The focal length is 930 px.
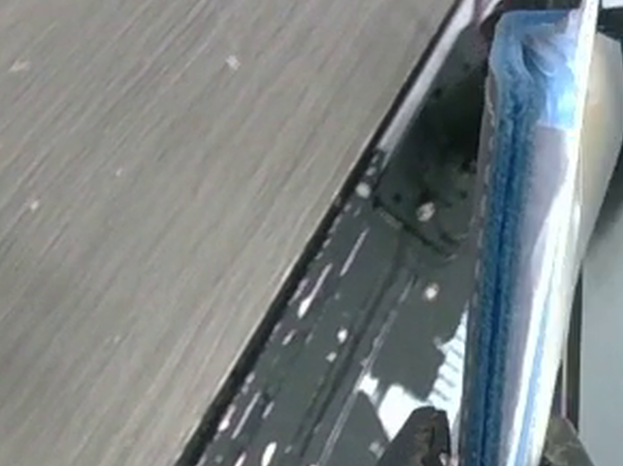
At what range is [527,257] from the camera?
0.10 metres

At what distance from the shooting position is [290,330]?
537mm

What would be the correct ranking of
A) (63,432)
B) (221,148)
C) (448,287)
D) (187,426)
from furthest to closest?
(448,287)
(221,148)
(187,426)
(63,432)

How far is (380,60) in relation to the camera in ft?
2.15

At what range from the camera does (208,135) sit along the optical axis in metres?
0.56

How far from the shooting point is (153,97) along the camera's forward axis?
553 mm

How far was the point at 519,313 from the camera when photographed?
100 millimetres

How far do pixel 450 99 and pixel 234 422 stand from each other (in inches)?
11.22

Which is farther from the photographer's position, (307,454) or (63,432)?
(307,454)

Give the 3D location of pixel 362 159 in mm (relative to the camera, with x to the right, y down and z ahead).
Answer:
(36, -48, 616)

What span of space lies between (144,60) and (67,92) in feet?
0.17

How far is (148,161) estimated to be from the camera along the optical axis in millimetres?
536

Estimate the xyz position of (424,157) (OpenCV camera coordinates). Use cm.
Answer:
(7.8, -5.1, 63.0)

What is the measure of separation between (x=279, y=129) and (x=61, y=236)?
0.15 meters

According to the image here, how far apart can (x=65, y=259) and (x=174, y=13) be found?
175mm

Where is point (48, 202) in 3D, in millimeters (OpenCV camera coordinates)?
(-128, -14, 500)

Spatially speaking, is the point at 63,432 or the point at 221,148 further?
the point at 221,148

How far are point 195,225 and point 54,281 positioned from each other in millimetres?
84

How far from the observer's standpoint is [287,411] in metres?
0.52

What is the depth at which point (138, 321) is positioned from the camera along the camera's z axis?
0.50 metres

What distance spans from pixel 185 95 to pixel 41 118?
0.276ft

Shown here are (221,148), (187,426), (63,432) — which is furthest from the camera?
(221,148)

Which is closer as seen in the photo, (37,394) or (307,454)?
(37,394)
